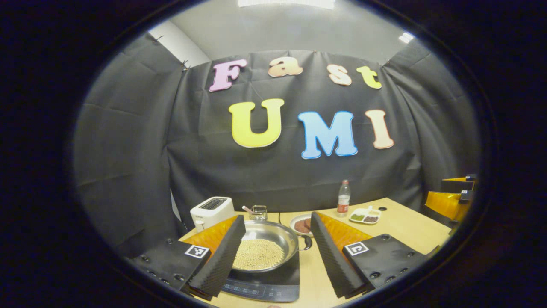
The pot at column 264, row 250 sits 14.1 in from the camera.
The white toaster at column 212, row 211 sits 18.8 in from the camera.
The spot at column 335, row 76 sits 32.8 in from the camera.
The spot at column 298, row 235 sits 20.3 in from the camera.
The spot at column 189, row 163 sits 32.6 in from the camera.
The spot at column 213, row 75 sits 36.0 in from the camera.
